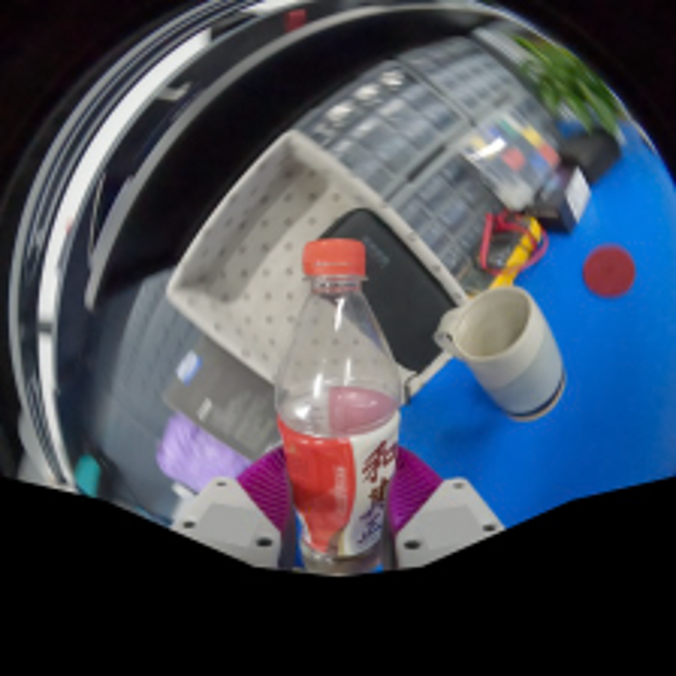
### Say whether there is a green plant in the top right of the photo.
Yes, there is.

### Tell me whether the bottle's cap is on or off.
The cap is on the bottle.

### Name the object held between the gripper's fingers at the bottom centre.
It is a plastic drink bottle with a red and white label.

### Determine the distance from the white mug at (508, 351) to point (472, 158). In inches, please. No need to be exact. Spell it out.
twelve inches

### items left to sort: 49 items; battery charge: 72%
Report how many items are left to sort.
49 items

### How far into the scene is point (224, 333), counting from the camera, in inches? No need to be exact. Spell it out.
twelve inches

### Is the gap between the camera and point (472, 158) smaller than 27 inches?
yes

